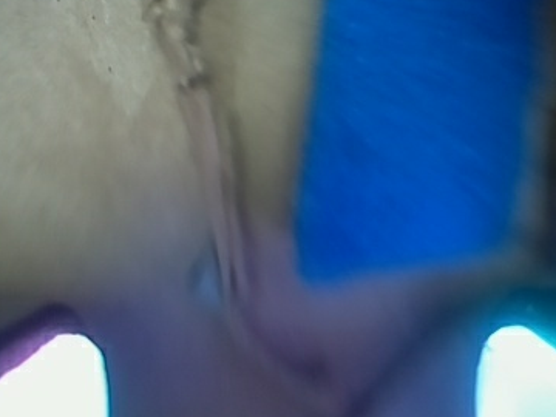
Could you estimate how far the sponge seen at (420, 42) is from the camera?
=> approx. 8.4 cm
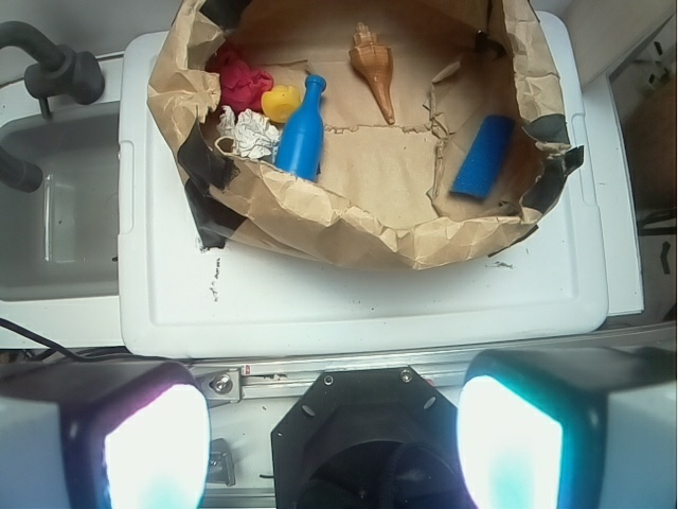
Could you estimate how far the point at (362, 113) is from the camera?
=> approx. 29.4 cm
